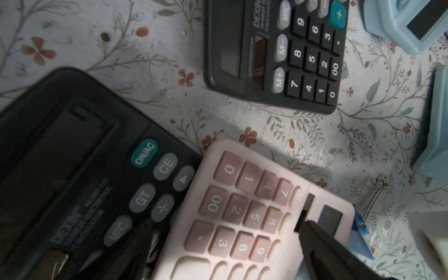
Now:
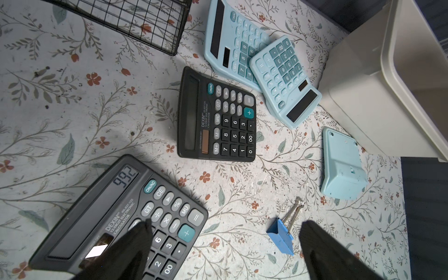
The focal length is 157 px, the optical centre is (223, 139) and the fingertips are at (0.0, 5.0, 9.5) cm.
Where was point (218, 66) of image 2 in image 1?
out of view
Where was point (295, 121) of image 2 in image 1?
[422, 39]
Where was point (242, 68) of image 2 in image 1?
out of view
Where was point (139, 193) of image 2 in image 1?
[122, 167]
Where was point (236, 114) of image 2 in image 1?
[317, 13]
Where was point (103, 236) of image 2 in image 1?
[50, 252]
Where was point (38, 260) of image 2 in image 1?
out of view
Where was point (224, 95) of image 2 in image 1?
out of view
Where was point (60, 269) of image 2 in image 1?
out of view
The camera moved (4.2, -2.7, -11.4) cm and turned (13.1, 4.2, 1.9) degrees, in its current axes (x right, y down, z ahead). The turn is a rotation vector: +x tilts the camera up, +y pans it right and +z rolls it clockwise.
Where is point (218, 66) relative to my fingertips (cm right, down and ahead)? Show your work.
Match in image 1: out of view, so can't triangulate
Estimated depth ≈ 25.0 cm
Right of the camera ≈ -0.8 cm
Down from the camera ≈ -11.0 cm
From the fingertips = (right, down, depth) - fingertips = (-0.8, -11.0, 25.0) - (0.0, 5.0, 9.5) = (-0.8, -16.0, 15.5) cm
If I closed now, would that point be between the fingertips? no
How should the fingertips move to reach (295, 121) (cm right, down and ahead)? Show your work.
Match in image 1: (422, 39)
Lens distortion: small
With the camera's turn undone = (422, 39) rotated by (-13.1, -4.2, -1.9) degrees = (374, 84)
Parallax in x = 374 - 295 = 79 px
Pixels from centre = 374 - 223 = 151 px
Depth = (focal length · move right - pixels from centre · move ahead) / parallax = (157 · 4.2 - 151 · (-11.4)) / 79 = (659.4 - (-1721.4)) / 79 = 2380.8 / 79 = 30.1 cm
Right of the camera ≈ 13.7 cm
Down from the camera ≈ -3.2 cm
From the fingertips = (right, down, depth) - fingertips = (13.7, -3.2, 30.1) - (0.0, 5.0, 9.5) = (13.7, -8.2, 20.6) cm
If I closed now, would that point be between the fingertips? no
